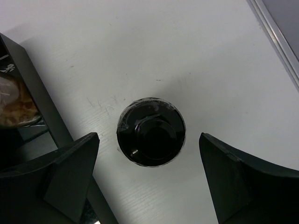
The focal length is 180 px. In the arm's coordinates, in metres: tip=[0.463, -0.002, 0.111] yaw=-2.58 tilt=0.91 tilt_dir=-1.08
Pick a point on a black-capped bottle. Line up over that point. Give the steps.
Black-capped bottle: at (151, 131)
Going straight down, the gripper lands at: (147, 137)
Gap right in the image ≈ 0.000 m
Gap up in the image ≈ 0.006 m
Image right, in the arm's axes = (cos(yaw), sin(yaw)) = (cos(-2.58), sin(-2.58)) = (-0.846, -0.533)
Image up, in the arm's axes = (-sin(yaw), cos(yaw)) = (0.533, -0.846)
Move = gap right * image right + gap up * image up = 0.000 * (-0.846, -0.533) + 0.006 * (0.533, -0.846) = (0.003, -0.005) m
Target = tip + move = (0.463, -0.002) + (0.003, -0.005) = (0.466, -0.007) m
Distance to move = sqrt(0.003^2 + (-0.005)^2) = 0.006 m
Lined up before moving (within 0.02 m)? 0.006 < 0.02, so yes
